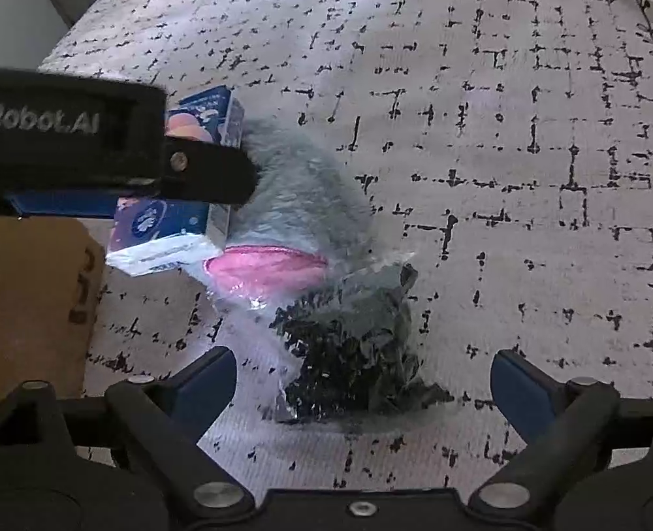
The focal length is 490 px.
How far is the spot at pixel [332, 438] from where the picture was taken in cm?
About 19.8 centimetres.
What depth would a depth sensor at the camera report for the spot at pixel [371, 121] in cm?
About 27.9 centimetres.
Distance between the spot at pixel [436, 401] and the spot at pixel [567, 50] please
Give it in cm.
About 23.4 centimetres.
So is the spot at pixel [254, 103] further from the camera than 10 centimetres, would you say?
Yes.
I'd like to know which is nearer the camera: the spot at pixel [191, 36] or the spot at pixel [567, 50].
The spot at pixel [567, 50].
